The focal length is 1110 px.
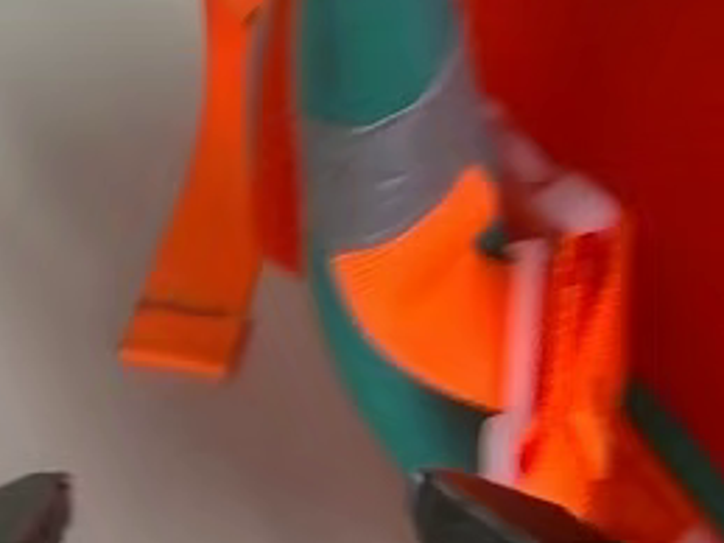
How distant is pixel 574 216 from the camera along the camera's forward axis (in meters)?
0.141

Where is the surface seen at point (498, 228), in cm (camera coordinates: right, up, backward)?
(1.6, 0.5, -13.8)

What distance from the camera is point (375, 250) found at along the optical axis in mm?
133

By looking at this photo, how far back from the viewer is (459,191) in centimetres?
13.1

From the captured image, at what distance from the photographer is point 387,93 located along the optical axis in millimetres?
120

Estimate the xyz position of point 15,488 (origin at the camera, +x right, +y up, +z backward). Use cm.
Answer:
(-2.9, -1.8, -9.0)

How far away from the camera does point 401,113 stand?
0.121 metres

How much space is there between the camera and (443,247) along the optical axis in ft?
0.433

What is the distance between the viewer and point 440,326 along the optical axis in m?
0.133

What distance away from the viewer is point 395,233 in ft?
0.436

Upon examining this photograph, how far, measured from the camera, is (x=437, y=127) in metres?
0.126

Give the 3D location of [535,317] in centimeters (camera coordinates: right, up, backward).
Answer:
(2.0, -0.6, -13.7)
